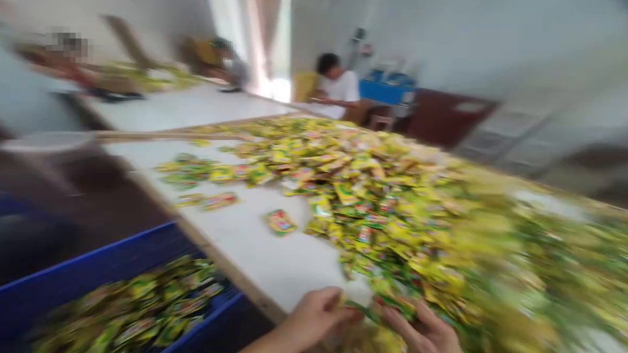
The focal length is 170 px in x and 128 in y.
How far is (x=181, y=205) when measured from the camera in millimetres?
546

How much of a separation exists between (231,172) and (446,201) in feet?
2.273

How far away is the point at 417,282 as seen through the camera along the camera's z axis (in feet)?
1.157

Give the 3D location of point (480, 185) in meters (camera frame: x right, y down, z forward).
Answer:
(0.615, 0.047, 0.572)

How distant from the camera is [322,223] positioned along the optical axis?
0.450 metres

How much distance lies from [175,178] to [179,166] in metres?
0.067

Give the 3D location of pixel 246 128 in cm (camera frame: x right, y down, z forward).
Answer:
(-38.5, -36.8, 100.0)

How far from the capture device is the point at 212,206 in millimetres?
519

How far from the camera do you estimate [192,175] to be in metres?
0.631

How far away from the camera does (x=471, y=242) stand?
1.214 ft

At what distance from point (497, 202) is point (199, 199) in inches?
38.34

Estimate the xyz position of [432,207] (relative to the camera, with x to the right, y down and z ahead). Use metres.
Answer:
(0.319, 0.112, 0.425)

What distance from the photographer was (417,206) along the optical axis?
0.424 meters

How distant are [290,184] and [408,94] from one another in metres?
3.185

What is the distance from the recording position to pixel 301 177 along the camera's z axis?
1.833 feet

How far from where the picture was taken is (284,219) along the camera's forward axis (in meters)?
0.490
